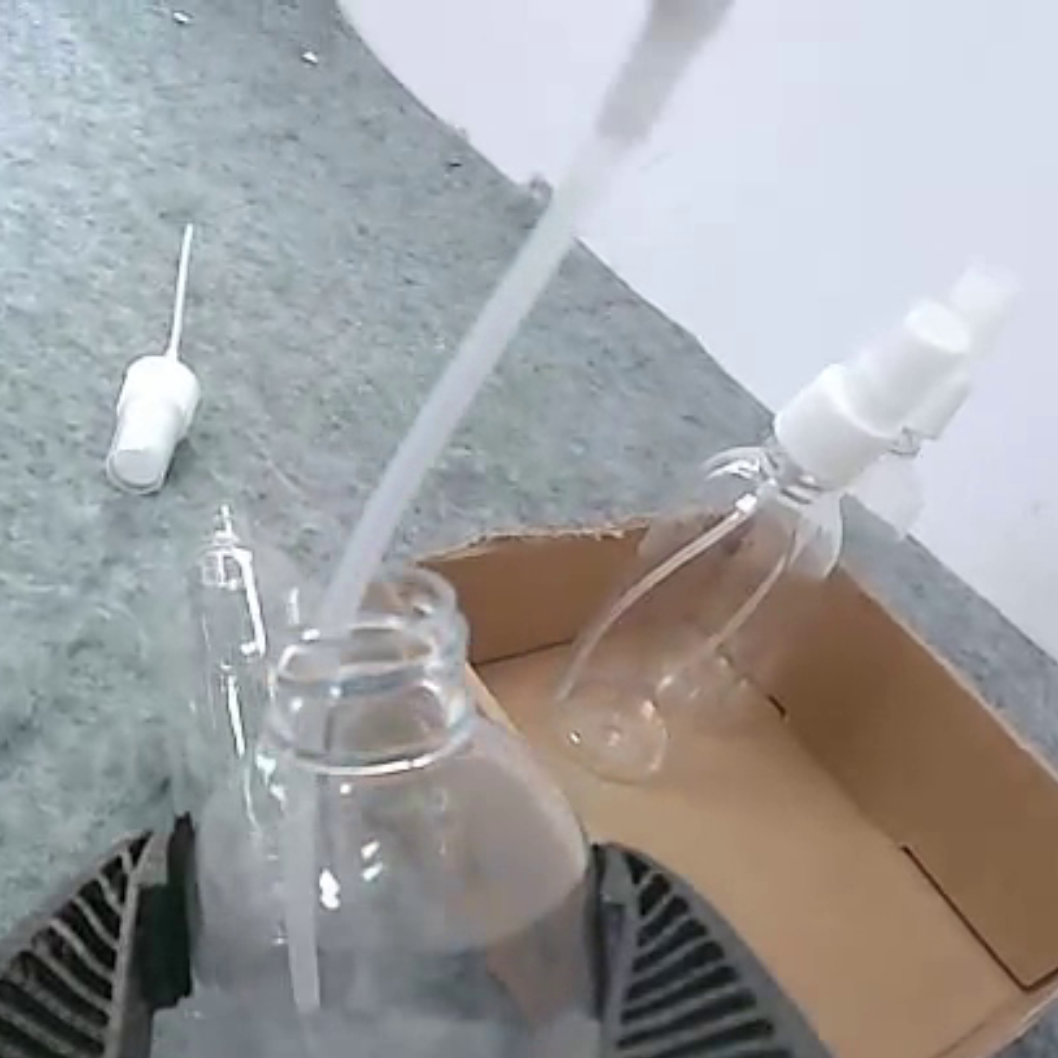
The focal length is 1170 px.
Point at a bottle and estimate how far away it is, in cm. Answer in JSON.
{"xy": [658, 664], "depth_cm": 34.0}
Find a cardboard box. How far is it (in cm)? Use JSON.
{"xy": [900, 859], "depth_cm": 34.6}
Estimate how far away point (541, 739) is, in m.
0.33
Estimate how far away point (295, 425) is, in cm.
39.2
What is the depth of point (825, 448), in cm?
25.8
